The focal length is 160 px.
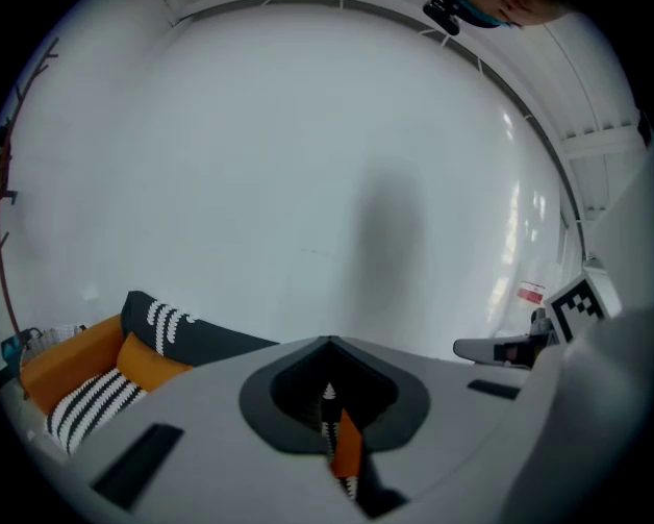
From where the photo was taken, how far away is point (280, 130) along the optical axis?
0.418 m

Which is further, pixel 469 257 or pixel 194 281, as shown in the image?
pixel 469 257

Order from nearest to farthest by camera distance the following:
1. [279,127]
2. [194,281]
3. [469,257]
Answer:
[279,127]
[194,281]
[469,257]

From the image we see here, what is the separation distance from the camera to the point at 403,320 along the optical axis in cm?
55.4

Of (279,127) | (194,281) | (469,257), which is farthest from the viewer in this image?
(469,257)

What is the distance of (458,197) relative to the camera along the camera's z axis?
492 mm

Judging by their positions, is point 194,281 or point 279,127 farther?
point 194,281

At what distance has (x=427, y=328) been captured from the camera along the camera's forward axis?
0.572m

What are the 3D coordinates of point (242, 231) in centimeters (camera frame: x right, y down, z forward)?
(-27.2, -9.7, 46.3)

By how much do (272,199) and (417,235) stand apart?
0.499m

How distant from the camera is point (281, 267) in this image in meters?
0.489

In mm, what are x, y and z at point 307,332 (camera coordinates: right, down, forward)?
(-68, 252, 527)

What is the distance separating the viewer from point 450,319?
1.893ft

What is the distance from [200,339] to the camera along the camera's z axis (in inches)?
17.29

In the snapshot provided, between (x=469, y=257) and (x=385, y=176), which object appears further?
(x=469, y=257)

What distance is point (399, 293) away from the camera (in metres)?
0.534

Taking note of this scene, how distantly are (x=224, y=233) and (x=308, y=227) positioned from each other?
281mm

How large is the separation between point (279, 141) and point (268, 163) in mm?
85

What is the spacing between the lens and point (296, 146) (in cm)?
43.2

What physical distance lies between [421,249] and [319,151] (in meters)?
0.481

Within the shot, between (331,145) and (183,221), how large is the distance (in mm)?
576

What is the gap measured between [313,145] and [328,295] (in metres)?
0.494

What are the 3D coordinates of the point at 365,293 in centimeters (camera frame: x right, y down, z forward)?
(13.0, 10.7, 52.3)
